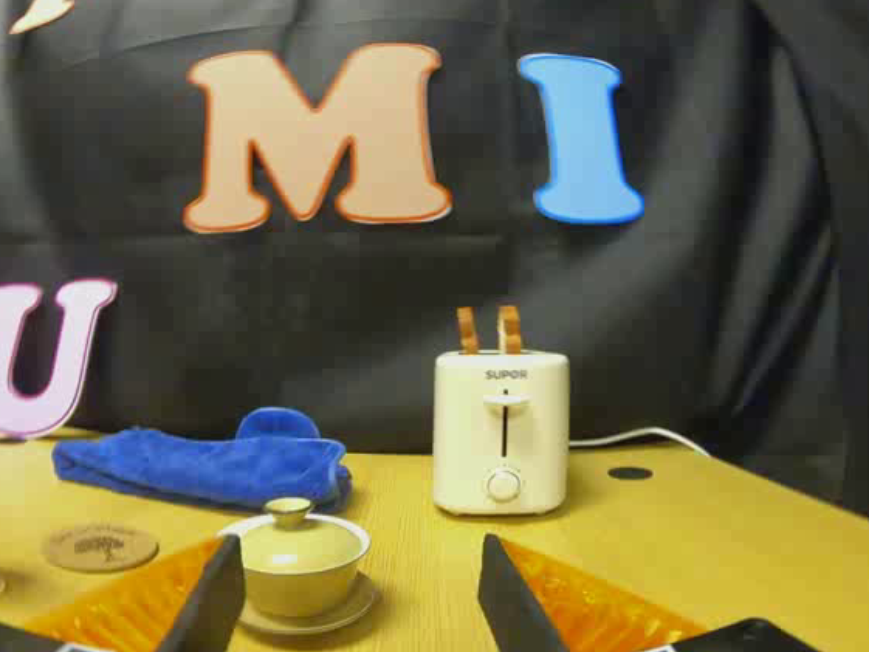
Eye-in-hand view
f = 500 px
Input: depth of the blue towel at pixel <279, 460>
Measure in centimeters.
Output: ~49.4 centimeters.
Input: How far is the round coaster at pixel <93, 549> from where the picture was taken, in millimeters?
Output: ~316 millimeters.
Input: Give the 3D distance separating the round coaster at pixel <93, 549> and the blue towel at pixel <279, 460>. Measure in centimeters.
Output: ~22.2 centimeters.
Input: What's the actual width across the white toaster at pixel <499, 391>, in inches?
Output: ~5.0 inches.
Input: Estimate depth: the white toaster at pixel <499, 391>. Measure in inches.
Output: ~16.8 inches.
